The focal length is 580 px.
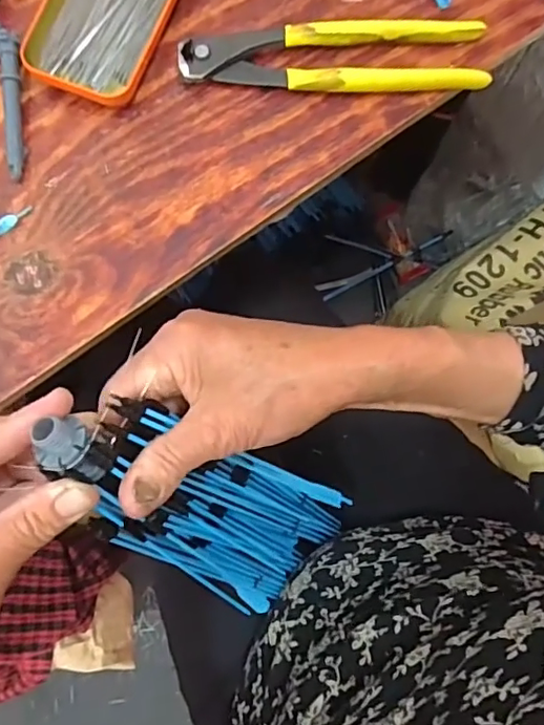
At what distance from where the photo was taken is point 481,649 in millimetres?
267

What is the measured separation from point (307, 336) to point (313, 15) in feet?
0.899

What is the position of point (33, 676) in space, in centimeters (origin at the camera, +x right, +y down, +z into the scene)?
(-31.5, 41.4, 77.0)

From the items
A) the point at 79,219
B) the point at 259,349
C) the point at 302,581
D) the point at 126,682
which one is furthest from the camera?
the point at 126,682

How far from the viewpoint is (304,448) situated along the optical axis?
563 mm

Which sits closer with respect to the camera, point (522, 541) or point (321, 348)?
point (321, 348)

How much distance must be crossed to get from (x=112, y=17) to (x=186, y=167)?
12.3 cm

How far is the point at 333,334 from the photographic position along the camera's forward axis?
0.887 ft

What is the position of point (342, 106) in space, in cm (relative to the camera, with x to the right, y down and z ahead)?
(4.9, -17.5, 40.0)

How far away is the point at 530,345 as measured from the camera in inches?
11.10

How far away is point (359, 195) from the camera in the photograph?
3.669ft

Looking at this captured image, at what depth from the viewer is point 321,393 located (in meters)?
0.262

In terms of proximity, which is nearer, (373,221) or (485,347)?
(485,347)

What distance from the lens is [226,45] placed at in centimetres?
39.2

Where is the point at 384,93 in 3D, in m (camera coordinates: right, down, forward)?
(0.077, -0.183, 0.399)

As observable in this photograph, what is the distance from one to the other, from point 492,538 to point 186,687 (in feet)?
0.965

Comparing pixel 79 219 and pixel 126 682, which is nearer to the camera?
pixel 79 219

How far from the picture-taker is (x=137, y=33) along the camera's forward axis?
1.335 feet

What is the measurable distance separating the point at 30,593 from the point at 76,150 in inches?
22.35

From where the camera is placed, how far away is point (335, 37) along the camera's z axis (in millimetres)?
396

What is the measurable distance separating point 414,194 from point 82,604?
3.003ft

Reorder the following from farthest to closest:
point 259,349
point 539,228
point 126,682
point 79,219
1. point 126,682
2. point 539,228
3. point 79,219
4. point 259,349

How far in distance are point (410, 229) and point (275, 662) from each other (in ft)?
3.059
